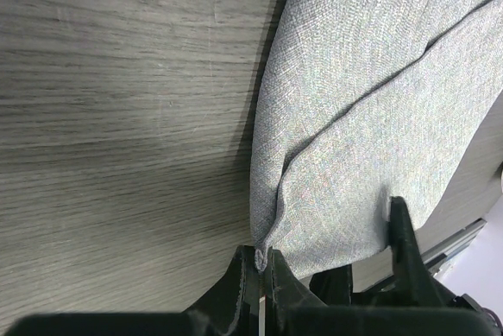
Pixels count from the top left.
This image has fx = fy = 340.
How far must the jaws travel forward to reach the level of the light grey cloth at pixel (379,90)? Around 7.3 centimetres.
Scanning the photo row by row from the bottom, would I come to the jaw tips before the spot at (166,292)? No.
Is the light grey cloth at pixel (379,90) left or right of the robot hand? Right.
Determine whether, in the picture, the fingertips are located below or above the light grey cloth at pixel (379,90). Below.
